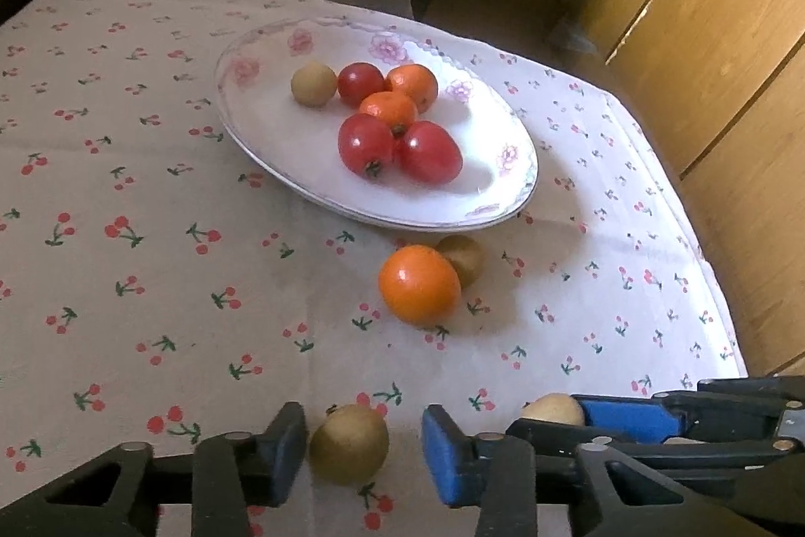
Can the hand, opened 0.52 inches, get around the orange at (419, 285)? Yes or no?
no
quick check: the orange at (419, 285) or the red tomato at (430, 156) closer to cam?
the orange
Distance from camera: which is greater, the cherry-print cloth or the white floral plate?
the white floral plate
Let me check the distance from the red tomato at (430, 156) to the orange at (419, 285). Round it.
3 inches
